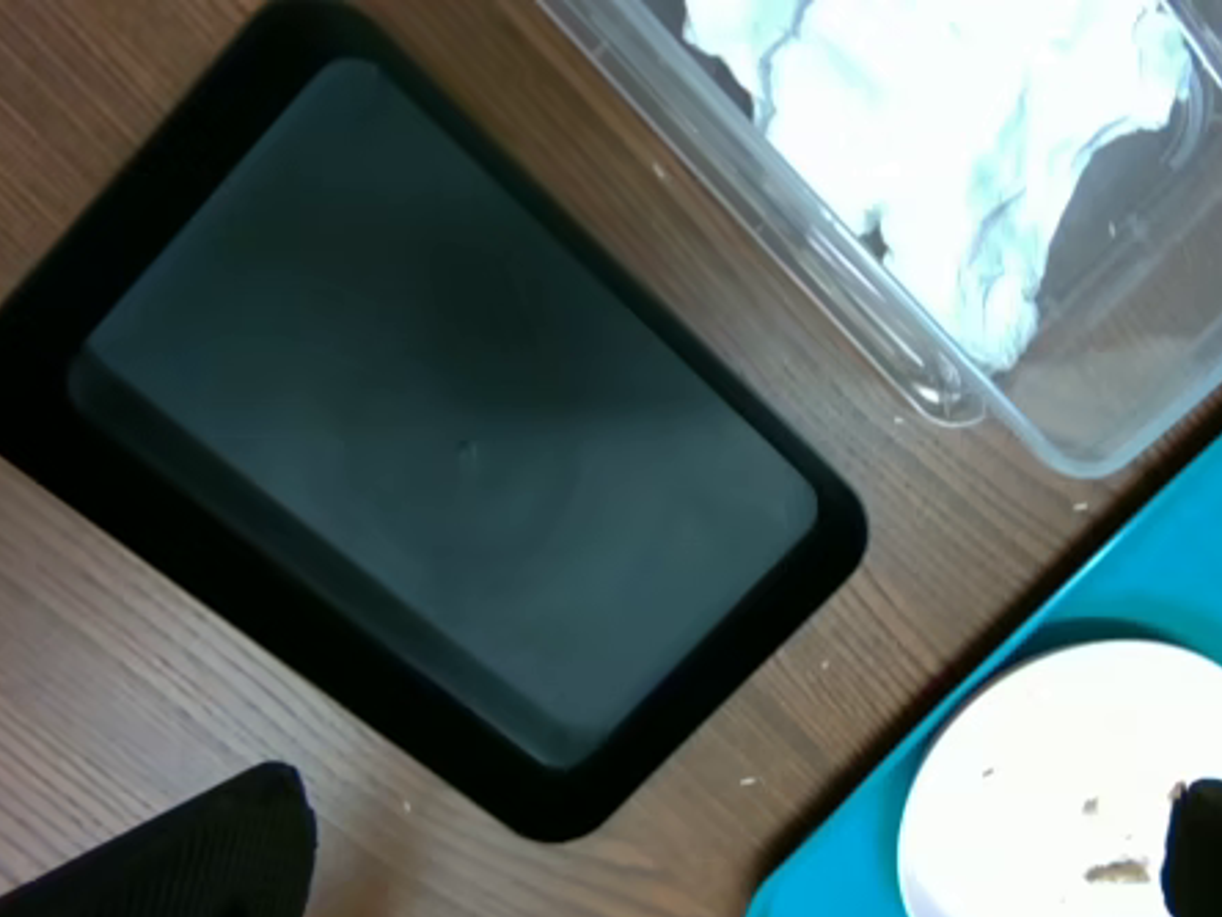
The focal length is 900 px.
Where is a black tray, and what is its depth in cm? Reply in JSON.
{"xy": [328, 370], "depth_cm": 33.3}
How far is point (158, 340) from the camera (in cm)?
32.2
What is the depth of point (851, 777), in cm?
40.6
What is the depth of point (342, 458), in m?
0.34
